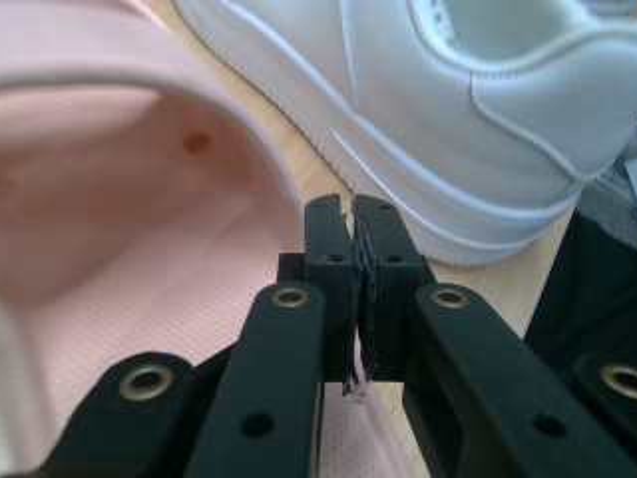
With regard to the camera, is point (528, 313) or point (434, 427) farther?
point (528, 313)

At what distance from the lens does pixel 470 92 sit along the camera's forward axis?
123mm

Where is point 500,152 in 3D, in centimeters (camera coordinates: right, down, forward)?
(5.5, -2.6, 13.0)

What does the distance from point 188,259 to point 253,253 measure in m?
0.024

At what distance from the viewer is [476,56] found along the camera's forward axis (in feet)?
0.404

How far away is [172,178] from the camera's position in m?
0.158

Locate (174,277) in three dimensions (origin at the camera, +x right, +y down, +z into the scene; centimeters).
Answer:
(-5.1, 1.4, 15.2)

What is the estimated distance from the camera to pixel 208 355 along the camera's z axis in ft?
0.461

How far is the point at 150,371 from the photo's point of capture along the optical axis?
0.060 m

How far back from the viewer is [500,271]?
0.182m

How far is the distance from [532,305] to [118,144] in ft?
0.566

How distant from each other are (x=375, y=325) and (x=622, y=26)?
0.100 meters

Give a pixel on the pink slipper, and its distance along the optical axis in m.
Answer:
(76,200), 0.150 m

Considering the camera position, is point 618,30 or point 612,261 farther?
point 612,261

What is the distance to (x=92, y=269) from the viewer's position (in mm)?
147

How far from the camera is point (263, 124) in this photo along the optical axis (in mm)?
196

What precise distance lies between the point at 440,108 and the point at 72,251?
0.130 metres
